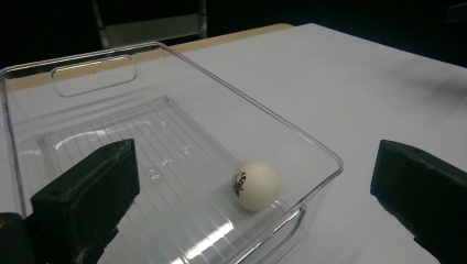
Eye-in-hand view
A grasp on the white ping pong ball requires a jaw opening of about 38mm.
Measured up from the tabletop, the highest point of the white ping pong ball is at 46mm.
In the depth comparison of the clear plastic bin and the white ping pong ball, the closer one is the white ping pong ball.
